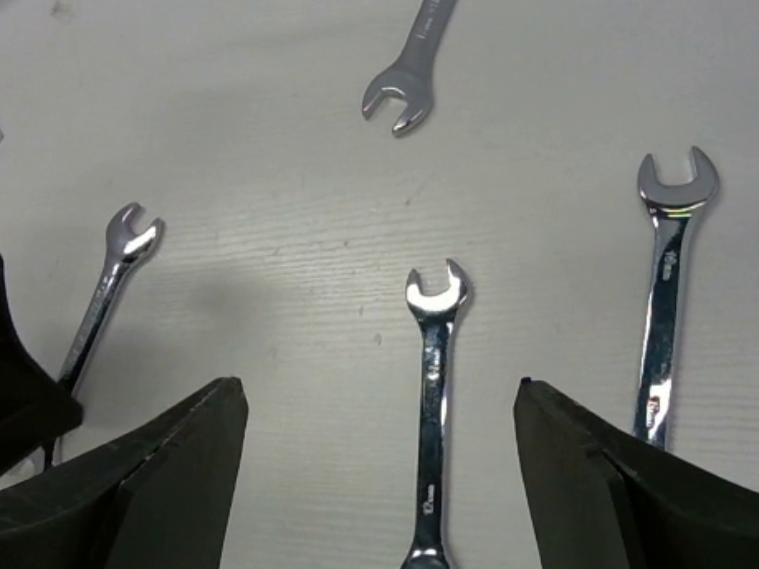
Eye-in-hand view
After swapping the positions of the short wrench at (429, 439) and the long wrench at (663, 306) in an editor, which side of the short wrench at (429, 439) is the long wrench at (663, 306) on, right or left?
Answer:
left
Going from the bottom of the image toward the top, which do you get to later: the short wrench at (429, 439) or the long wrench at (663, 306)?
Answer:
the long wrench
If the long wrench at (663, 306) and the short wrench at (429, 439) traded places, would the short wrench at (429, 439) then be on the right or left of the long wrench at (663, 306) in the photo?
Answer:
right
